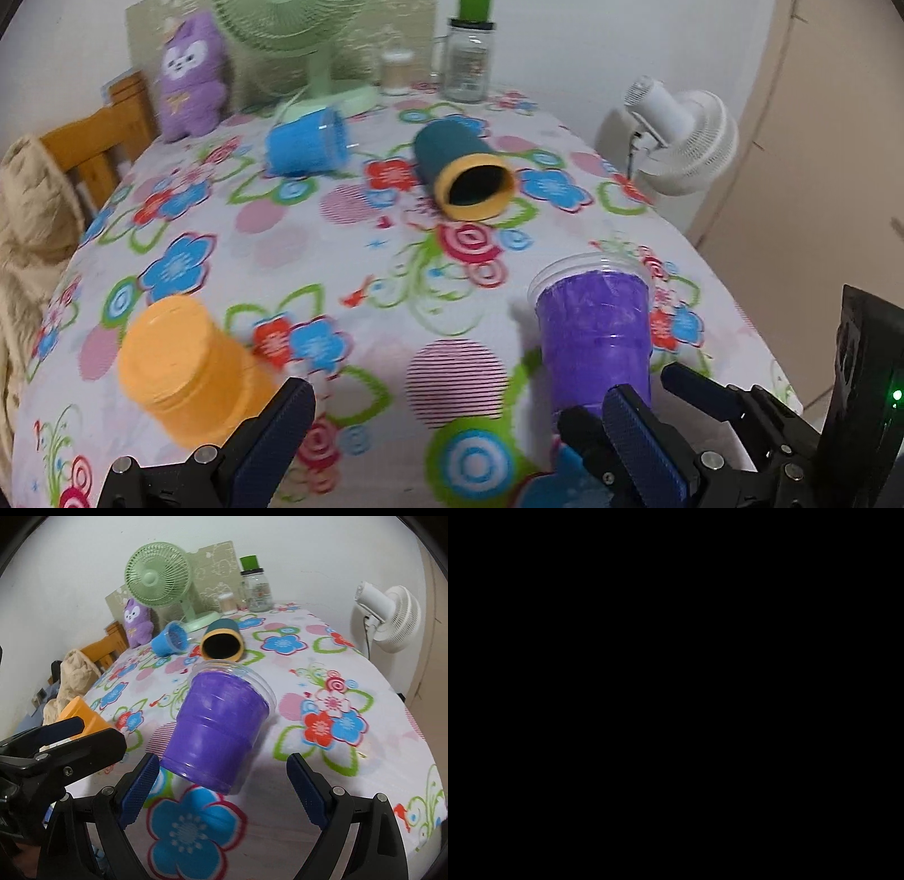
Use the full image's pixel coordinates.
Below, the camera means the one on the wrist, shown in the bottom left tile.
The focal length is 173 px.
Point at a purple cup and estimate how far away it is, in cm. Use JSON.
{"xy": [221, 729], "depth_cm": 10.0}
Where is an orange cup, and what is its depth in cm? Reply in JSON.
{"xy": [84, 715], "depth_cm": 17.2}
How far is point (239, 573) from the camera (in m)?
0.487
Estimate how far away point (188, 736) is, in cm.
10.1
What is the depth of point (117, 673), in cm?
44.7
